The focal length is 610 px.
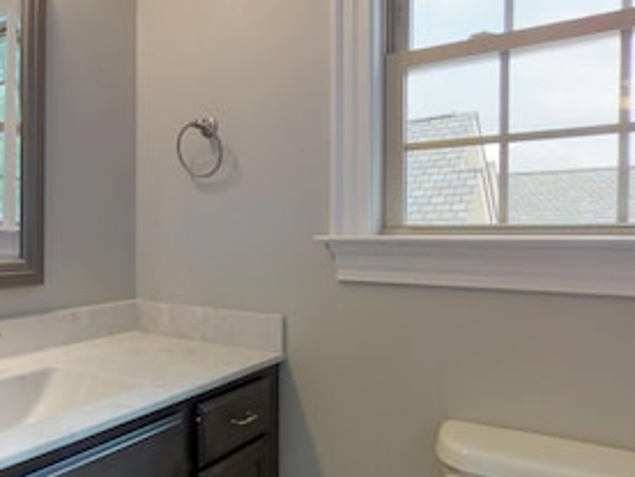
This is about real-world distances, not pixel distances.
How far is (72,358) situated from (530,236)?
1109mm

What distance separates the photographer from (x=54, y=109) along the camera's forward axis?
157 cm

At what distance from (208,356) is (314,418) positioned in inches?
12.5

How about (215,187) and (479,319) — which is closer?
(479,319)

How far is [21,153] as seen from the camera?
144 cm

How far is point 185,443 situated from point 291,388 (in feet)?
1.47

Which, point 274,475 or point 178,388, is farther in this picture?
point 274,475

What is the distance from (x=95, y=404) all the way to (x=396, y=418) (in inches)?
29.8

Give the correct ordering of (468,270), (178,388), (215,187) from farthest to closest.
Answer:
(215,187), (468,270), (178,388)

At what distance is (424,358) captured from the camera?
1.53m

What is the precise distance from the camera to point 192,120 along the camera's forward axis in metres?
1.77

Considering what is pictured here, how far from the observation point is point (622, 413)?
1390 millimetres

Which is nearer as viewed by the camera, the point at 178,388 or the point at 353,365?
the point at 178,388

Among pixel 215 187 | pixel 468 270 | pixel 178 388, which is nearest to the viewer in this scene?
pixel 178 388

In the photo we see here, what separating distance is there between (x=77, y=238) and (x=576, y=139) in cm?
124

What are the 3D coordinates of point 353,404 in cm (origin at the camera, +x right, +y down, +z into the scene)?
(7, 42, 159)

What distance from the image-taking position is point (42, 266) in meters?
1.51

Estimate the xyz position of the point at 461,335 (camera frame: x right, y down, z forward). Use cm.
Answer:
(30, 22, 150)

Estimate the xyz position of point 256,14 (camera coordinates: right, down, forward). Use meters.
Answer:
(-0.18, -0.62, 1.69)

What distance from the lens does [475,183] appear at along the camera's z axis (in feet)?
5.18

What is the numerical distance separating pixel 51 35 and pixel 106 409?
1.07 metres

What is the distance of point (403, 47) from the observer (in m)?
1.65

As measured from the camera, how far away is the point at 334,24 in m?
1.59
